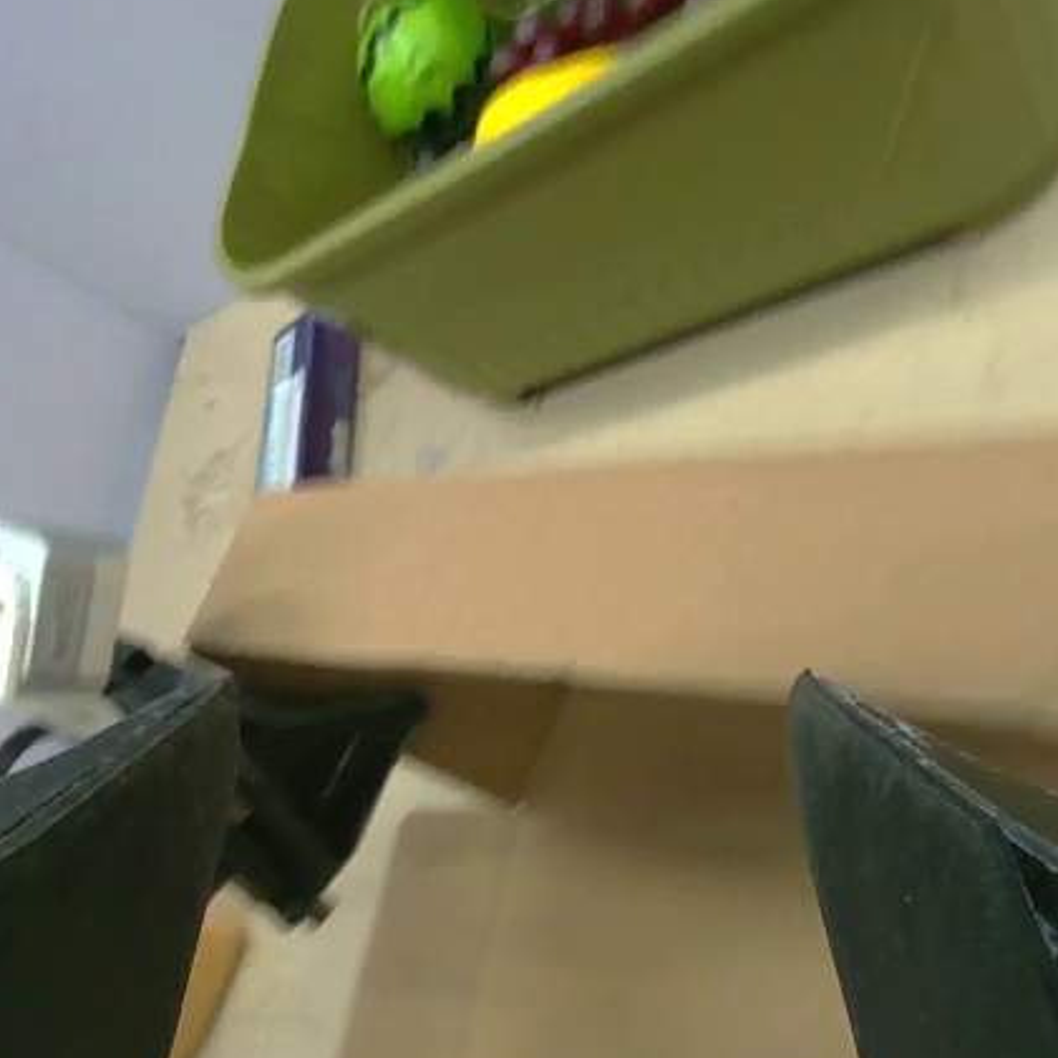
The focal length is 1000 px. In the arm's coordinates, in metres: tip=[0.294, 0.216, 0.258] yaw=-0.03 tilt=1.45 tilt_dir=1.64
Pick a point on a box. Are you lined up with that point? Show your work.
Box: pixel (600, 986)
Where the gripper would land, going straight down: (1010, 939)
Gap right in the image ≈ -0.155 m
Gap up in the image ≈ 0.001 m
Image right, in the arm's axes = (cos(yaw), sin(yaw)) = (cos(-0.03), sin(-0.03)) = (1.000, -0.030)
Image up, in the arm's axes = (-sin(yaw), cos(yaw)) = (0.030, 1.000)
Move = gap right × image right + gap up × image up = -0.155 × (1.000, -0.030) + 0.001 × (0.030, 1.000) = (-0.155, 0.006) m
Target = tip + move = (0.294, 0.216) + (-0.155, 0.006) = (0.139, 0.222) m
Length of the move = √((-0.155)² + 0.006²) = 0.155 m
Lined up (within 0.02 m)? 0.155 ≥ 0.02, so no
